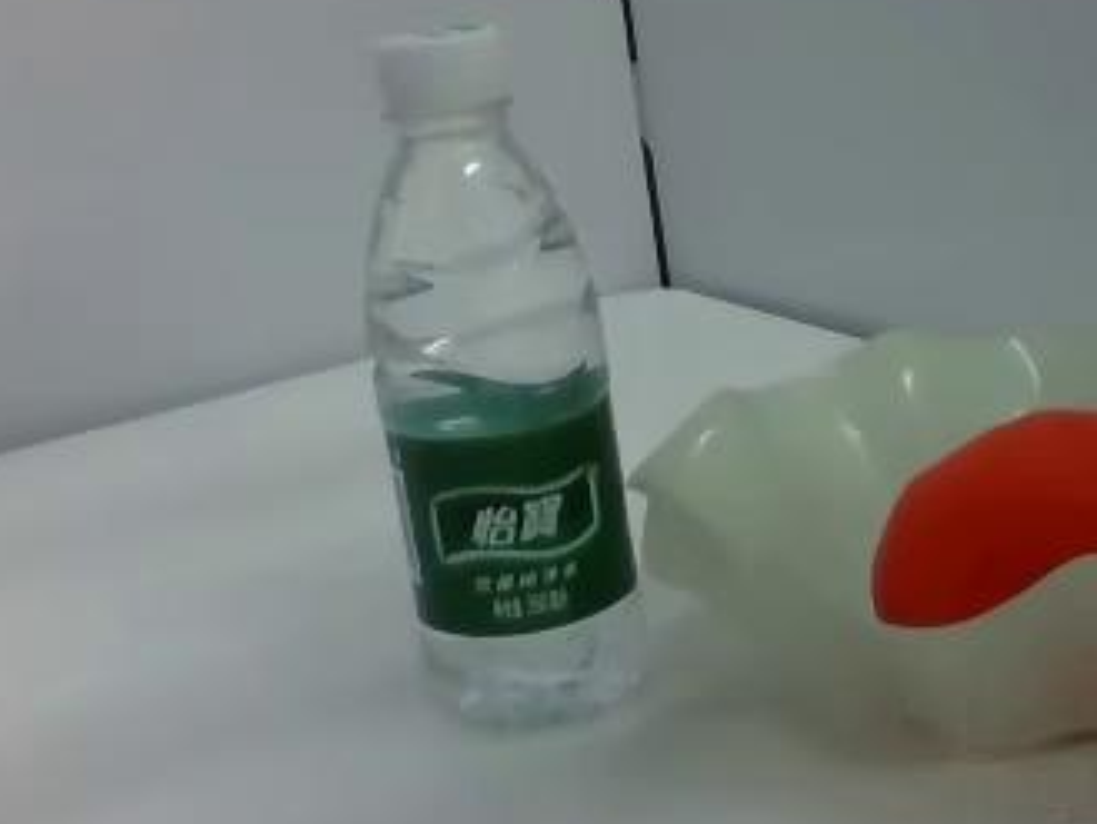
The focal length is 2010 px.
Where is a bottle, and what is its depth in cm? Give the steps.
Position in the image: (485, 308)
Endpoints: (442, 30), (541, 720)
Apparent size = √((541 − 442)² + (720 − 30)²) = 697 px
Physical size ≈ 17.6 cm
Depth = focal length × physical size ÷ apparent size = 2010 × 17.6 ÷ 697 = 50.8 cm
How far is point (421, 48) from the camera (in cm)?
48.2
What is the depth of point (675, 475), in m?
0.547
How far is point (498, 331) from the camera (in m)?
0.494
